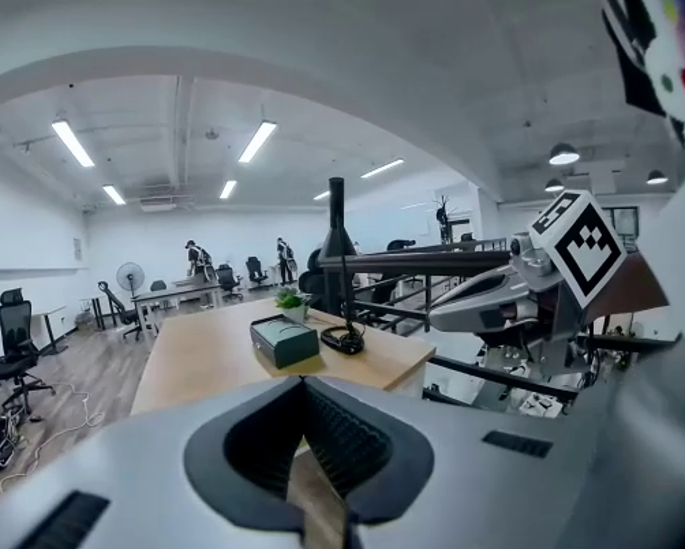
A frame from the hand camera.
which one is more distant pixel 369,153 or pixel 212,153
pixel 369,153

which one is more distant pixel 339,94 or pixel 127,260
pixel 127,260

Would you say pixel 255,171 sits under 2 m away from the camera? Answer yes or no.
no

